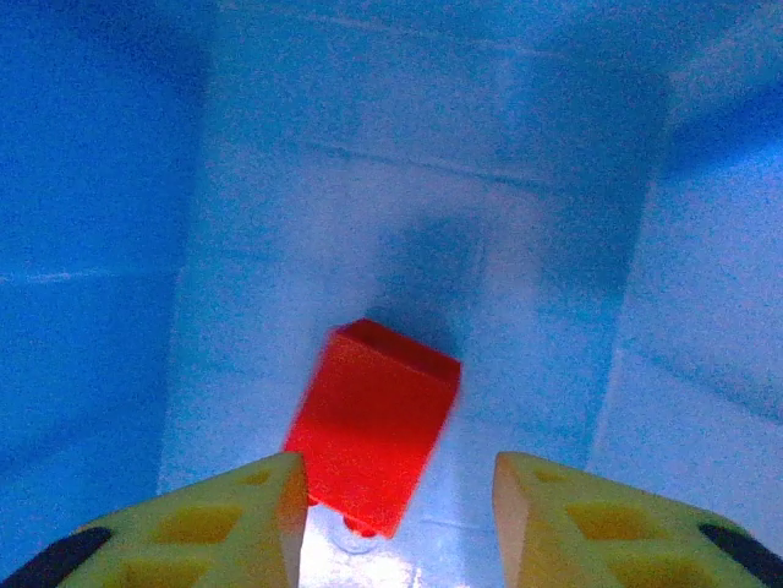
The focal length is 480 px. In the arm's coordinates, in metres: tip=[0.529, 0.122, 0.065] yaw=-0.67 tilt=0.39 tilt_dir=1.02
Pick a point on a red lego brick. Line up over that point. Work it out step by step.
Red lego brick: at (373, 429)
Where the gripper would land: (403, 447)
Gap right in the picture ≈ -0.007 m
Gap up in the picture ≈ 0.004 m
Picture right, in the arm's axes = (cos(yaw), sin(yaw)) = (cos(-0.67), sin(-0.67)) = (0.784, -0.621)
Picture up, in the arm's axes = (-sin(yaw), cos(yaw)) = (0.621, 0.784)
Move = gap right * picture right + gap up * picture up = -0.007 * (0.784, -0.621) + 0.004 * (0.621, 0.784) = (-0.003, 0.007) m
New position = tip + move = (0.529, 0.122) + (-0.003, 0.007) = (0.526, 0.129) m
Distance to move = sqrt((-0.003)^2 + 0.007^2) = 0.008 m
Lined up already (within 0.02 m)? 0.008 < 0.02, so yes
